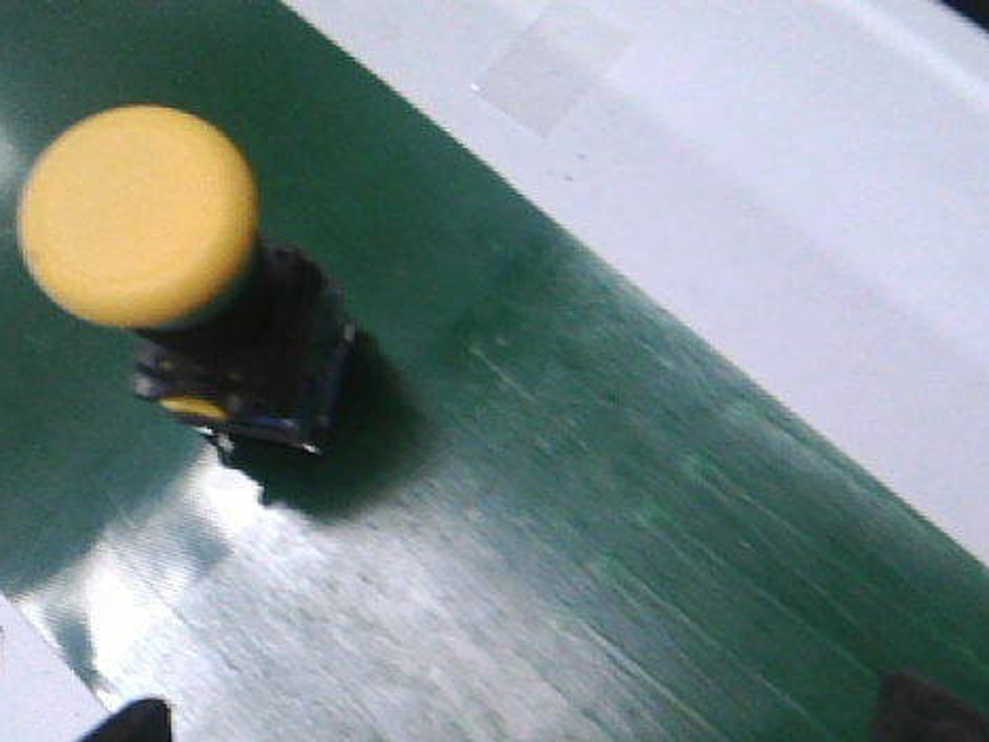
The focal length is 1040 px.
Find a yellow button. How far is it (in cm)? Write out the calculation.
Location: (138, 206)
Edge pixels: (20, 216), (256, 216)
Size in the image = 256 − 20 = 236 px
Real size ≈ 3.6 cm
Distance = focal length × real size / size in the image = 1040 × 3.6 / 236 = 15.9 cm
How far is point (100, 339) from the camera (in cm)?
24.2
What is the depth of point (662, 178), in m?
0.325
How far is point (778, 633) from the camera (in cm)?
21.1
